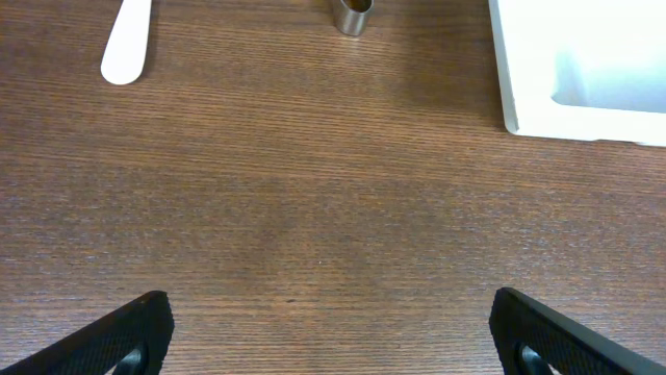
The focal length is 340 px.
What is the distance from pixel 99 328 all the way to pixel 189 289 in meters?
0.098

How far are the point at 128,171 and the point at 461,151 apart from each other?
0.184 metres

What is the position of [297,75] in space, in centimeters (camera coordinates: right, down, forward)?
(-2.2, -6.8, 20.2)

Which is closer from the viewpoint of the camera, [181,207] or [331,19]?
[181,207]

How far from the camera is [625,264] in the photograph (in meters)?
0.185

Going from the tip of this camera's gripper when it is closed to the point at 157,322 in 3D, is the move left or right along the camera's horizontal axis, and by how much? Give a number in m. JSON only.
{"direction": "left", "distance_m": 0.046}

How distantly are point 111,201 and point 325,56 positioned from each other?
14.4cm

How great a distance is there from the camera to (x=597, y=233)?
0.620ft

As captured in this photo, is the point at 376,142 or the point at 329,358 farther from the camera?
the point at 376,142

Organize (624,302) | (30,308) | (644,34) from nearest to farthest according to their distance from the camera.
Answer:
1. (30,308)
2. (624,302)
3. (644,34)

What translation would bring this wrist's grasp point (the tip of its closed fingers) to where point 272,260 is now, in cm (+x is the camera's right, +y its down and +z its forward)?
(-3.0, 0.3, 7.5)

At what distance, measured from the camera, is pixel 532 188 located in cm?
19.4

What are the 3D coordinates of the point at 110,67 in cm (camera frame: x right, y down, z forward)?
(-12.7, -6.9, 19.0)

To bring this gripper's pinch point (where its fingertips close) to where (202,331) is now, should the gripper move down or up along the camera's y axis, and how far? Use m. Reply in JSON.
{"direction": "down", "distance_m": 0.034}

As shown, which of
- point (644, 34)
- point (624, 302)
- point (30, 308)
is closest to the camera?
point (30, 308)

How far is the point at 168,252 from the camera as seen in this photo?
0.548 ft

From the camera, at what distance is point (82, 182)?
0.173 m

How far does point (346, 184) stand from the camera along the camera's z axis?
0.606ft

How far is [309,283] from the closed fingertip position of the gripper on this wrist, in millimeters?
75

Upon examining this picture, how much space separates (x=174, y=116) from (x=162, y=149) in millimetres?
21

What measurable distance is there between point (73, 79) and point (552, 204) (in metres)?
0.281

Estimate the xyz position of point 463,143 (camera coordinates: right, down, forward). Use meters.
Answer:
(0.076, -0.027, 0.198)

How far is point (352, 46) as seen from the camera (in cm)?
21.1

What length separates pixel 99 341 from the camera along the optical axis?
67 mm

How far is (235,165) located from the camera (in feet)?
0.600

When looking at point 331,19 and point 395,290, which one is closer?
point 395,290

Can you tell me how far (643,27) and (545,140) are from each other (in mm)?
120
